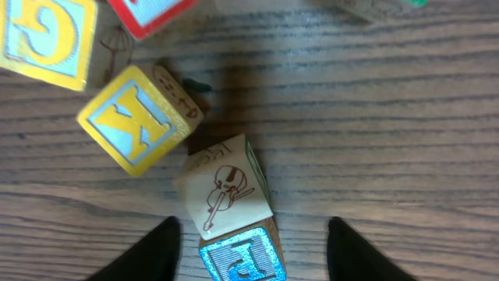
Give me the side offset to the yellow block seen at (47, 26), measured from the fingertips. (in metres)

Around 0.063 metres left.

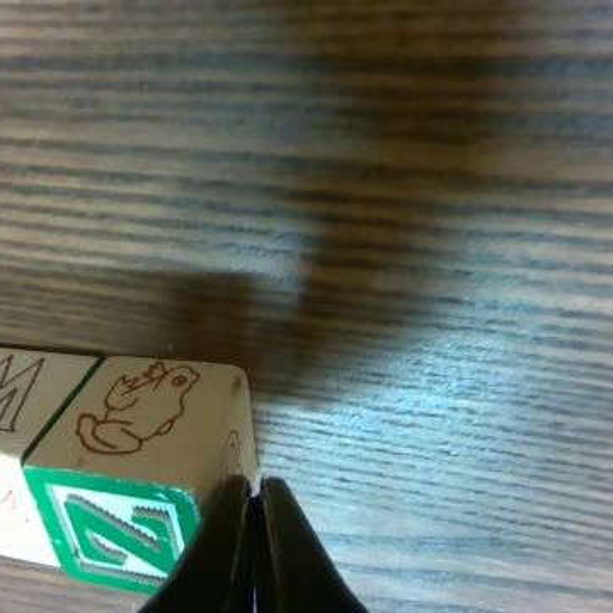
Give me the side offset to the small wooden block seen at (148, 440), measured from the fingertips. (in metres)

Around 0.017 metres left.

